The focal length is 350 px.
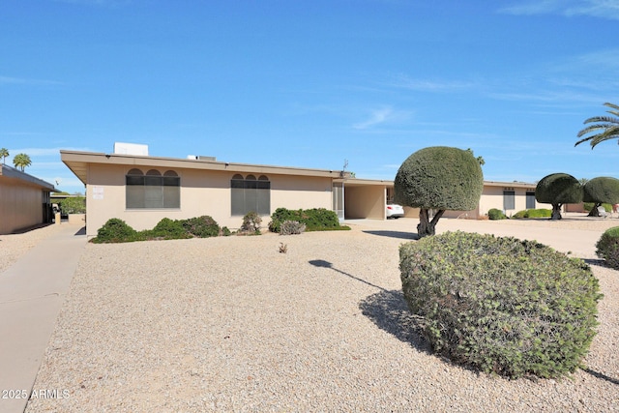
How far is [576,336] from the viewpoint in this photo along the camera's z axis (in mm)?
3047

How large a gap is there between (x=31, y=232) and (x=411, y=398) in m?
20.1

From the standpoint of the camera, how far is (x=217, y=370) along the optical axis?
3314mm

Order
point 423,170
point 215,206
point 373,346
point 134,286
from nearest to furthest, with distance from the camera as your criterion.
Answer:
point 373,346 → point 134,286 → point 423,170 → point 215,206

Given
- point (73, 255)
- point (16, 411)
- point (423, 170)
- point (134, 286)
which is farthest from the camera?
point (423, 170)

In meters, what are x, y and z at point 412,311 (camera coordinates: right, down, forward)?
(1.24, 1.27, 4.21)

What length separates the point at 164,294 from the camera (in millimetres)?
5871

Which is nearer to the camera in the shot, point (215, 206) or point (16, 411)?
point (16, 411)

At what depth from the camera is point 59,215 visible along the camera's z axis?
22797 mm

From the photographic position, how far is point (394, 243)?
1197 cm

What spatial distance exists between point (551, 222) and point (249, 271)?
21236 mm

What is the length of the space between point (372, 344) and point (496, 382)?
124 centimetres

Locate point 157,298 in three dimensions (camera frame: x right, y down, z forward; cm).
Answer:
(-246, 149, 566)

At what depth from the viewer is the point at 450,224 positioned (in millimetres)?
21328

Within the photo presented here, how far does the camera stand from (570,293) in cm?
311

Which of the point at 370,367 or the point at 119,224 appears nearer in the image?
the point at 370,367

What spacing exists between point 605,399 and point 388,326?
6.97 feet

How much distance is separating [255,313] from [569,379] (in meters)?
3.55

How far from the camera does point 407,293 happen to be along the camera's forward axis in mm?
4133

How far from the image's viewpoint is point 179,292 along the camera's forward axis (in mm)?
5980

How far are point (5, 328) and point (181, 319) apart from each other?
217 centimetres

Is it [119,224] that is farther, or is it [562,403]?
[119,224]

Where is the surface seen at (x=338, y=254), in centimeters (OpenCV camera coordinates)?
(80, 130, 945)
